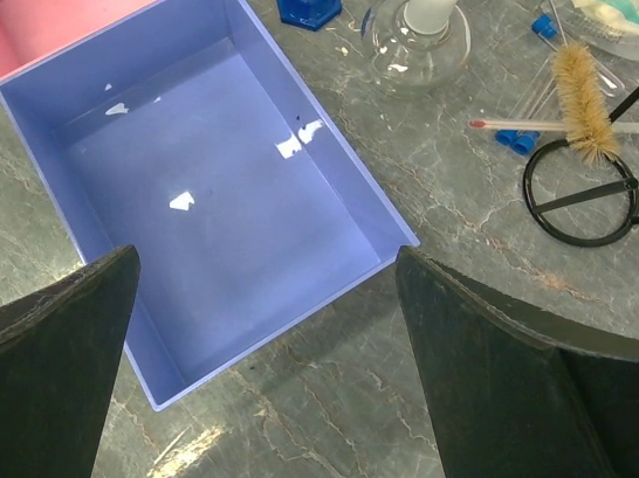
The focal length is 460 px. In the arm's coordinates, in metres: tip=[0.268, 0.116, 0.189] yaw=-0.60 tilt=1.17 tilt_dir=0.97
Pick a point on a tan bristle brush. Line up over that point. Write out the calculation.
Tan bristle brush: pixel (582, 98)
Where the gripper would land: (271, 305)
Gap right in the picture ≈ 0.219 m
Gap up in the picture ≈ 0.134 m
Picture right, in the arm's axes = (cos(yaw), sin(yaw)) = (cos(-0.60), sin(-0.60)) = (0.825, -0.565)
Picture up, in the arm's axes = (-sin(yaw), cos(yaw)) = (0.565, 0.825)
Move = gap right × picture right + gap up × picture up = 0.219 × (0.825, -0.565) + 0.134 × (0.565, 0.825) = (0.256, -0.013) m
New position = tip + move = (0.268, 0.116) + (0.256, -0.013) = (0.524, 0.103) m
Distance to move = √(0.256² + (-0.013)²) = 0.256 m
Lined up before moving (within 0.02 m)? 0.256 ≥ 0.02, so no
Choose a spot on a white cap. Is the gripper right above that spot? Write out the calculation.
White cap: pixel (421, 20)
Where the gripper would land: (271, 305)
Gap right in the picture ≈ 0.099 m
Gap up in the picture ≈ 0.169 m
Picture right, in the arm's axes = (cos(yaw), sin(yaw)) = (cos(-0.60), sin(-0.60)) = (0.825, -0.565)
Picture up, in the arm's axes = (-sin(yaw), cos(yaw)) = (0.565, 0.825)
Move = gap right × picture right + gap up × picture up = 0.099 × (0.825, -0.565) + 0.169 × (0.565, 0.825) = (0.177, 0.083) m
New position = tip + move = (0.268, 0.116) + (0.177, 0.083) = (0.445, 0.199) m
Distance to move = √(0.177² + 0.083²) = 0.195 m
Lined up (within 0.02 m)? 0.195 ≥ 0.02, so no
